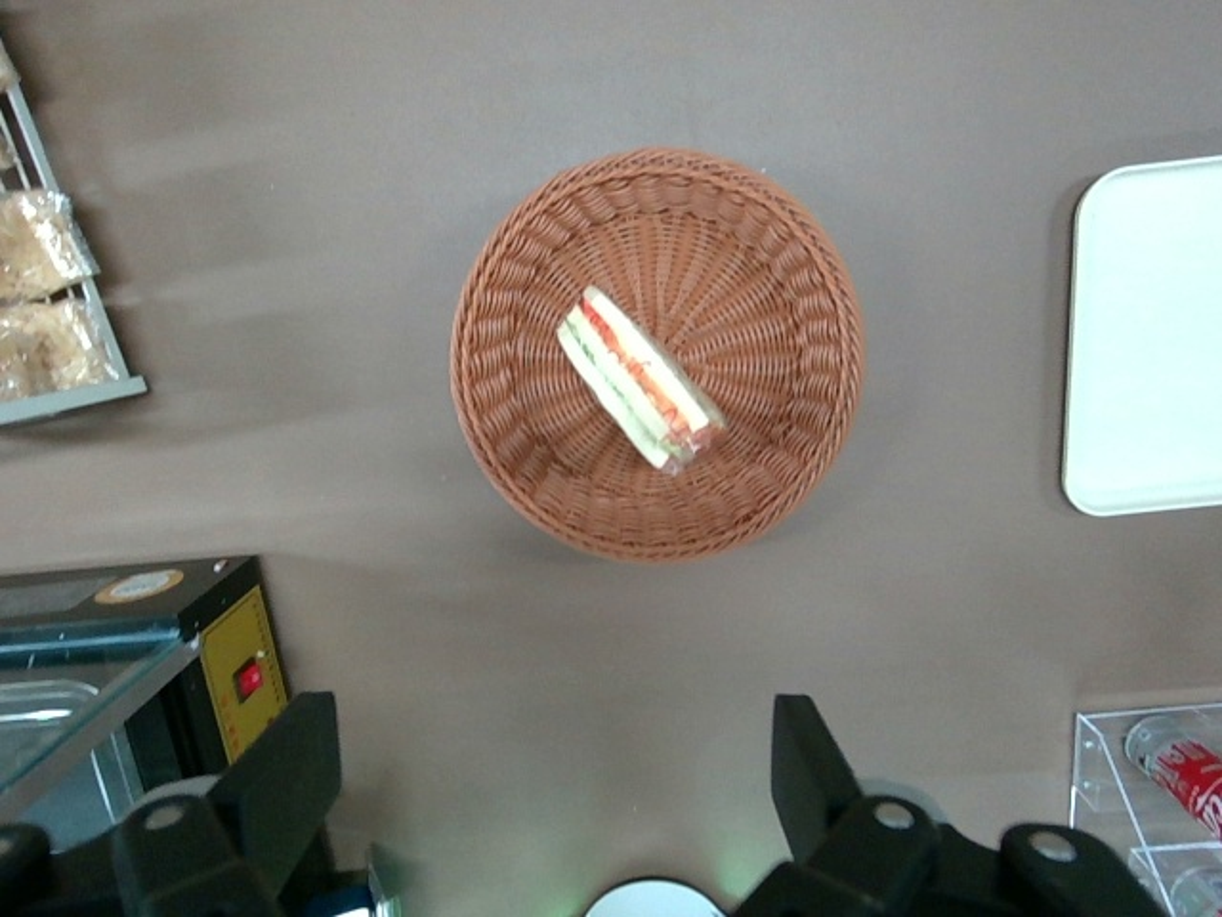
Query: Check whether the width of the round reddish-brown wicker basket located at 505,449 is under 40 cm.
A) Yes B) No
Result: A
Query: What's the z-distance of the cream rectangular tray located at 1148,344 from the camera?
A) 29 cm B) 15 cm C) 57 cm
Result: C
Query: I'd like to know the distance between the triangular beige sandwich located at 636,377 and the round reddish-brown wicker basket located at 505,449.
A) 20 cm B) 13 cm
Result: B
